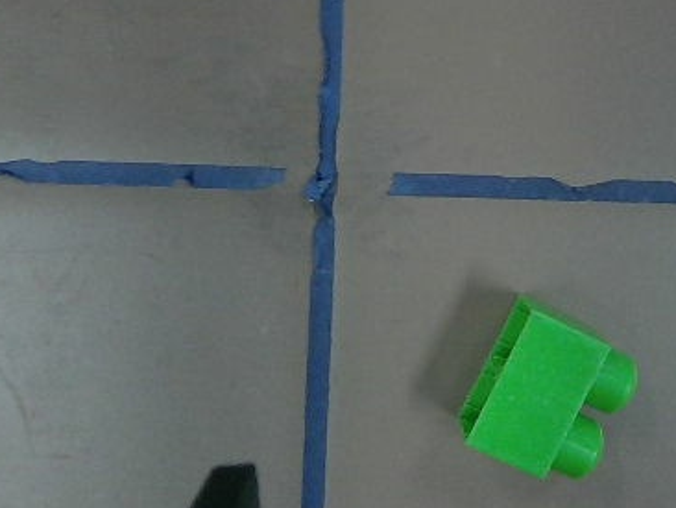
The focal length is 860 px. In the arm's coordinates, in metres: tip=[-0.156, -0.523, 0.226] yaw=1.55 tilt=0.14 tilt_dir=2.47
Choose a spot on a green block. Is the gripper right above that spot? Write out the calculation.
Green block: pixel (549, 366)
Going straight down, the gripper lands at: (441, 301)
Error right in the picture ~ 0.041 m
Error up in the picture ~ -0.022 m
Picture right, in the arm's axes = (cos(yaw), sin(yaw)) = (cos(1.55), sin(1.55)) = (0.021, 1.000)
Picture up, in the arm's axes = (-sin(yaw), cos(yaw)) = (-1.000, 0.021)
Move = error right * picture right + error up * picture up = 0.041 * (0.021, 1.000) + (-0.022) * (-1.000, 0.021) = (0.023, 0.041) m
Goal = tip + move = (-0.156, -0.523) + (0.023, 0.041) = (-0.133, -0.482) m
Length of the move = sqrt(0.023**2 + 0.041**2) = 0.047 m
Lined up (within 0.02 m)? 0.047 >= 0.02, so no
